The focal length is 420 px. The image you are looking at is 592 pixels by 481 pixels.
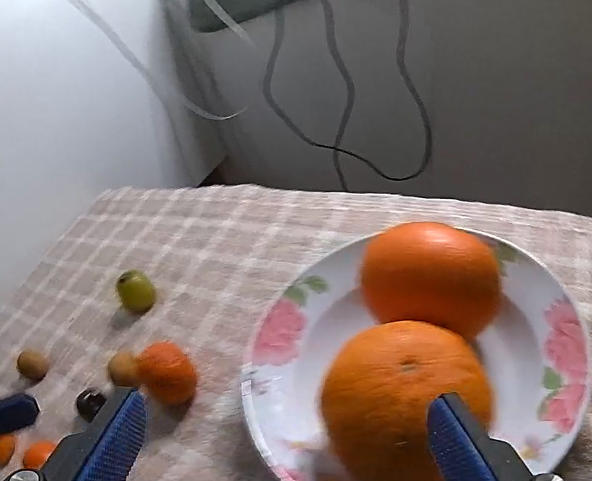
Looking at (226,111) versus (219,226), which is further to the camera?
(226,111)

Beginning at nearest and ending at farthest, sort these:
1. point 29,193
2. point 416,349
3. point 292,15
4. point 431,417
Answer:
point 431,417
point 416,349
point 29,193
point 292,15

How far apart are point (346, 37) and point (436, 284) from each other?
44.8 cm

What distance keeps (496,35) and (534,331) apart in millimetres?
415

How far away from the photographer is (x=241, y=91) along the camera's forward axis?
2.204 feet

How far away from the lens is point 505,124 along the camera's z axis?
521 mm

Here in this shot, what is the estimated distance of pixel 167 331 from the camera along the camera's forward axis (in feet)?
0.99

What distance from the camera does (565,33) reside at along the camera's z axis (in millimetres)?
397

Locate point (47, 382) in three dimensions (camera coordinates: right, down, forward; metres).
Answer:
(-0.205, 0.113, 0.292)

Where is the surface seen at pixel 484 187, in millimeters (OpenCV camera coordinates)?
(290, -86, 606)

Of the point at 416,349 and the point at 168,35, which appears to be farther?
the point at 168,35

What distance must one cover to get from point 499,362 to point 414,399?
88mm

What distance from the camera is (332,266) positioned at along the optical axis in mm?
261

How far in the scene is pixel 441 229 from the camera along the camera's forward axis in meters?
0.20

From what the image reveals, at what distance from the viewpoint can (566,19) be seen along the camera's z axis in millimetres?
384

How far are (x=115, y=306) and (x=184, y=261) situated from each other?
2.89 inches

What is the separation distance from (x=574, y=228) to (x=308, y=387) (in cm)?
22.1

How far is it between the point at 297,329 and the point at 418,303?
78mm

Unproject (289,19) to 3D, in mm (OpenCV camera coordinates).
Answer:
(-7, -310, 537)

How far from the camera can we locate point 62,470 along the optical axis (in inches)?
2.75

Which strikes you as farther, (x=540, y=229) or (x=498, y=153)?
(x=498, y=153)

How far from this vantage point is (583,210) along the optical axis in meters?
0.54

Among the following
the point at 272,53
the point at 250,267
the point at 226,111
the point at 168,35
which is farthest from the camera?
the point at 226,111
